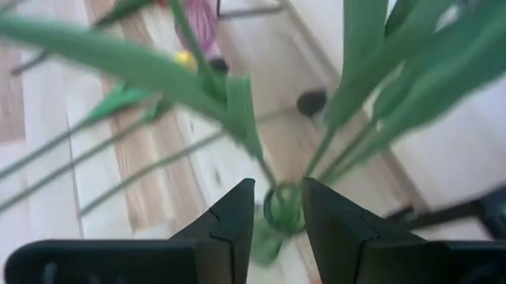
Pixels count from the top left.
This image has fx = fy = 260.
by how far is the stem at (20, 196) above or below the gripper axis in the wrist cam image 8.8 centimeters down
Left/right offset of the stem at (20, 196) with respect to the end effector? 25.1 centimeters left
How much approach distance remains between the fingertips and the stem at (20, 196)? around 12.9 centimeters
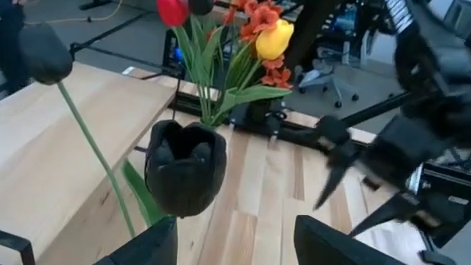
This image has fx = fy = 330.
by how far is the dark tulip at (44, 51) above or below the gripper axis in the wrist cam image 6.0 centimeters up
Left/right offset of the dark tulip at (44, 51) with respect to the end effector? 14.0 centimeters left
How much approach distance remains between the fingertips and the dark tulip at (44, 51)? around 17.2 centimeters
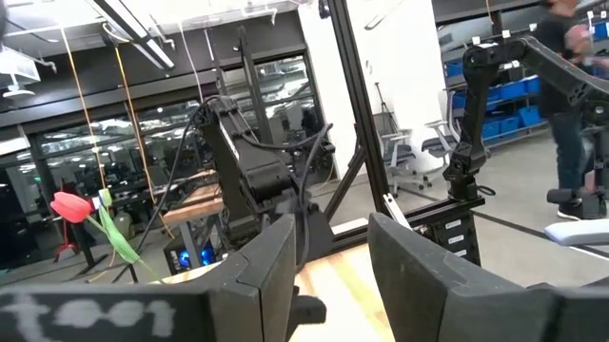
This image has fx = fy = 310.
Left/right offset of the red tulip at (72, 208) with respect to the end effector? 32.7 centimeters left
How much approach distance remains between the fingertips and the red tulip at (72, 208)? around 27.3 centimeters
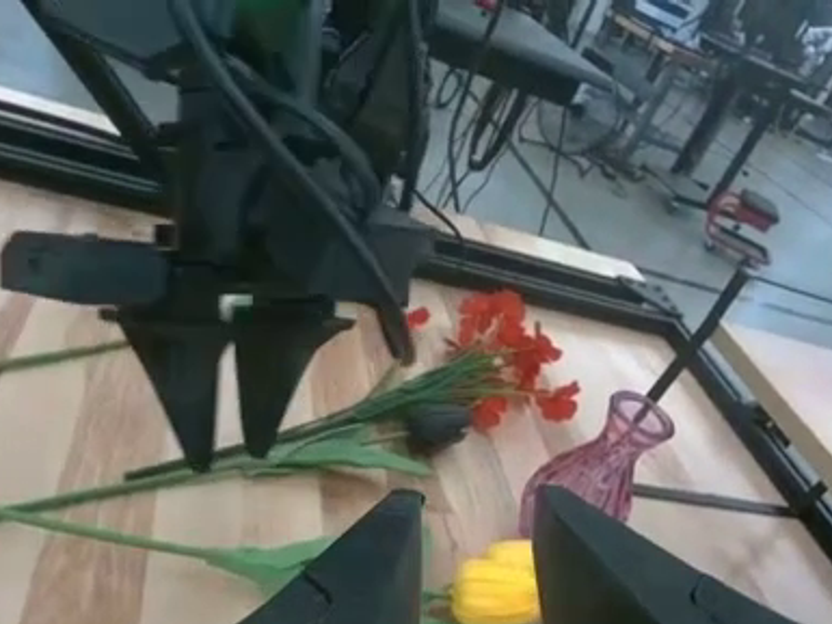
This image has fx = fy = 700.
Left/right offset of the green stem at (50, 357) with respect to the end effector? 22.1 centimeters left
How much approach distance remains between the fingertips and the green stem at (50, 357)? around 29.3 centimeters
